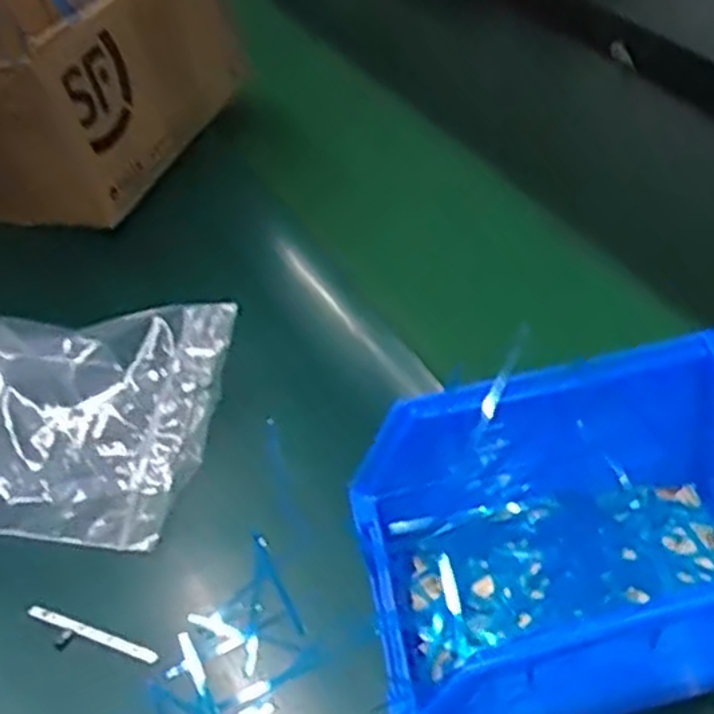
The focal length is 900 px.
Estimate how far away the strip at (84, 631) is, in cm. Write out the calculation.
Opposite edges: (26, 612), (156, 663)
Real size ≈ 5.3 cm
Size in the image = √((156 - 26)² + (663 - 612)²) = 140 px
Depth = focal length × real size / size in the image = 900 × 5.3 / 140 = 34.1 cm
